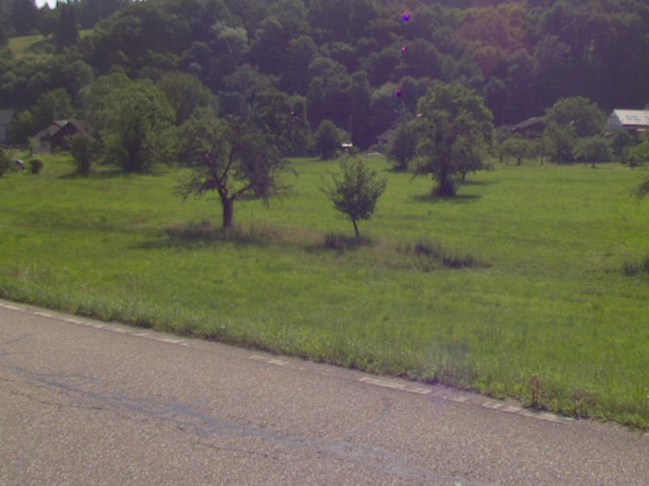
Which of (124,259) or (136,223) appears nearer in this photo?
(124,259)

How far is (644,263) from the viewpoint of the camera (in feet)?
108

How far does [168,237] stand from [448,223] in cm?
1826

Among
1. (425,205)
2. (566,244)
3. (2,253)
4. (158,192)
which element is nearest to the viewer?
(2,253)

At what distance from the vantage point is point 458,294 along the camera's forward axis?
2945 centimetres

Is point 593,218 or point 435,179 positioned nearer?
point 593,218

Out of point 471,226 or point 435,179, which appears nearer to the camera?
point 471,226

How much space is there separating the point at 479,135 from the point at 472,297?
41675mm

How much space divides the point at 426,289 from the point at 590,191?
52.8 m

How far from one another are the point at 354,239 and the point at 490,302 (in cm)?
1664

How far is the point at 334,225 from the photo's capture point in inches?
1998

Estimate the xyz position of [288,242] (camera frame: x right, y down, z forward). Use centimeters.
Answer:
(-188, -8, 4242)

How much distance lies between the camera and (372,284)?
104ft

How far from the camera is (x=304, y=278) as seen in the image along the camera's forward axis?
33191 mm

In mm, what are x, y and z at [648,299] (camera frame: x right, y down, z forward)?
(12015, 2078, 28392)

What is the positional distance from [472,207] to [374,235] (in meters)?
18.5

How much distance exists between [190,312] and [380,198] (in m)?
17.0

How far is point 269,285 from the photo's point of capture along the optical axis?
31.2m

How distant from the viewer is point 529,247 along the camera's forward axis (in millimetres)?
40955

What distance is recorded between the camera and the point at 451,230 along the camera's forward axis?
4777 cm

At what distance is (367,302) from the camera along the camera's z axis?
93.4 feet

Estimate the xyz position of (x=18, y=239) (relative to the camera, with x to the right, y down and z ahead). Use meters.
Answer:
(-16.99, -0.30, 45.01)

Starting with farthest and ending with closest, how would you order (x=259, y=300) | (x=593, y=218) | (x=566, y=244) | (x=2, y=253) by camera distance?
1. (x=593, y=218)
2. (x=566, y=244)
3. (x=2, y=253)
4. (x=259, y=300)
